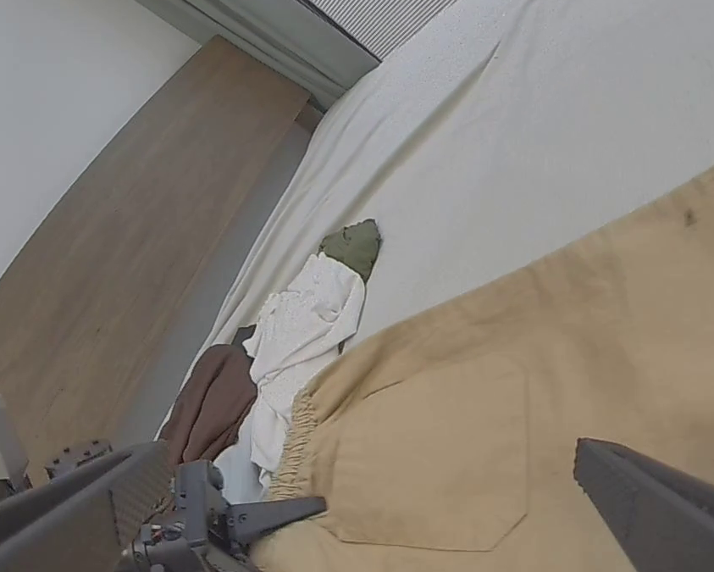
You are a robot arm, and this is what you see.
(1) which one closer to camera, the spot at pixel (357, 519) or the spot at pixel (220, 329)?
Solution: the spot at pixel (357, 519)
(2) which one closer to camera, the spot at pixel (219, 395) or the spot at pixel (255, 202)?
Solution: the spot at pixel (219, 395)
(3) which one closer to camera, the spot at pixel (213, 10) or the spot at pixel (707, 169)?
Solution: the spot at pixel (707, 169)
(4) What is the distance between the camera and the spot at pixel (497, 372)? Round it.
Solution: around 27 cm
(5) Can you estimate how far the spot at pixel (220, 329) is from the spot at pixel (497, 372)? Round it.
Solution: around 78 cm
